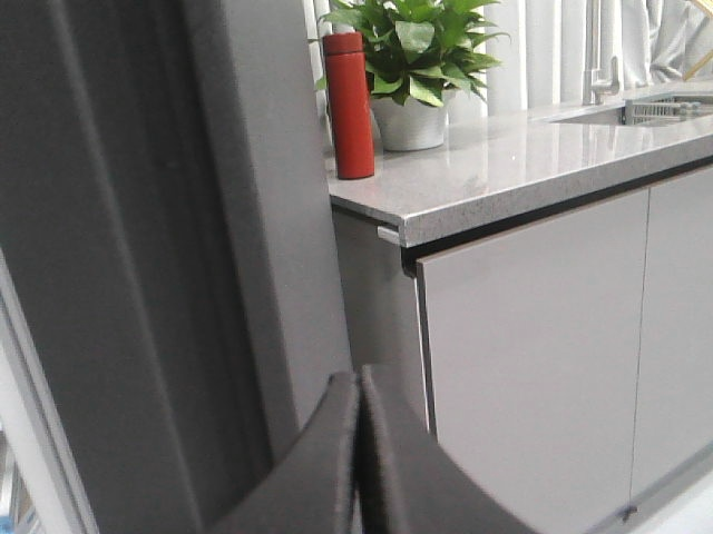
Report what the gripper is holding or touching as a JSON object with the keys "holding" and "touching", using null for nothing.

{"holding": null, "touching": null}

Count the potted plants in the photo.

There is one potted plant.

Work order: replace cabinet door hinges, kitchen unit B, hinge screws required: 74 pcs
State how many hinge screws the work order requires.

74 pcs

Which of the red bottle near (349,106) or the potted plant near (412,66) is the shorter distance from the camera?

The red bottle.

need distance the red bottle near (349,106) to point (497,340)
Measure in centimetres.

48.0 cm.

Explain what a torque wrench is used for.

A torque wrench is used to tighten a bolt or nut to a specific torque.

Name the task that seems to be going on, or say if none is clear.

No clear task; perhaps approaching a kitchen counter

